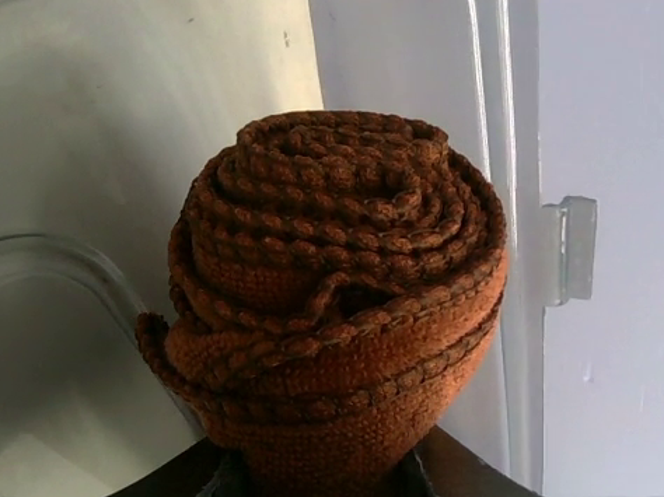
- How far is the fingertip position from the rust-brown towel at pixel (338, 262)?
- 0.074m
